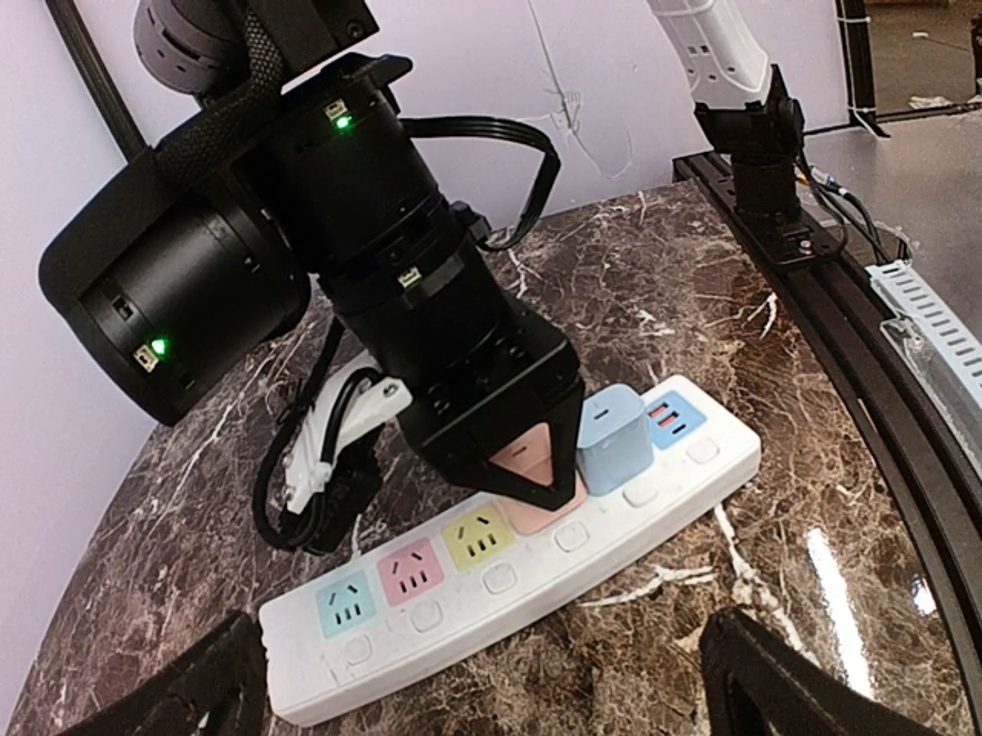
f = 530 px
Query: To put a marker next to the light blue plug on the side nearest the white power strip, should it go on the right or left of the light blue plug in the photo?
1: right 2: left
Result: 2
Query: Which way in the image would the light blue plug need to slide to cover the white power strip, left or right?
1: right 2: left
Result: 2
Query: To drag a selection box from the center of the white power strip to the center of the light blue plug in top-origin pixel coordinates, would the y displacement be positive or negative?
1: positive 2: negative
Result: 2
